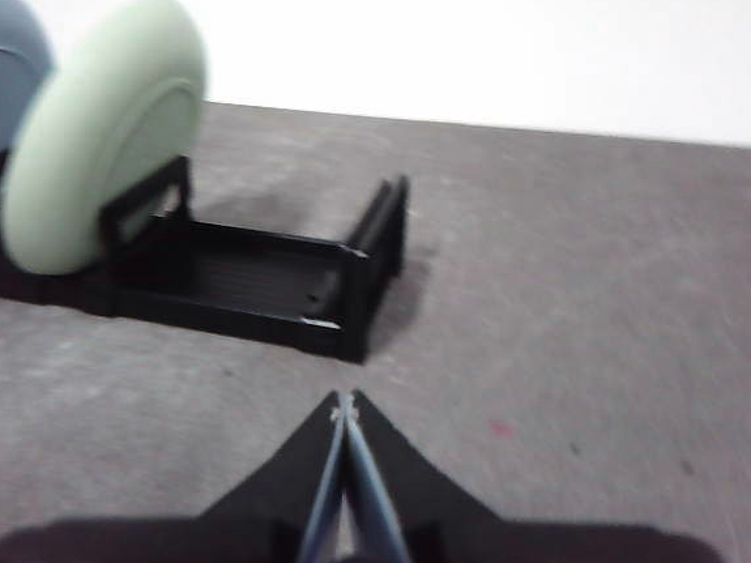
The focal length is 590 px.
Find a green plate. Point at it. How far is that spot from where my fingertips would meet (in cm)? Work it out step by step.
Where the fingertips would meet: at (345, 405), depth ~ 13.4 cm
Green plate: at (102, 129), depth ~ 32.2 cm
Forward = object depth - fingertip depth = 32.2 - 13.4 = 18.8 cm
Right of the fingertips ~ -13.2 cm
Down from the fingertips ~ -11.4 cm
Total distance = sqrt(forward**2 + right**2 + down**2) = sqrt(18.8**2 + (-13.2)**2 + (-11.4)**2) = 25.6 cm
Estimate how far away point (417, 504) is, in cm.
8.3
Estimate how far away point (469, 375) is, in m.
0.348
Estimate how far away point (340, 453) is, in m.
0.112
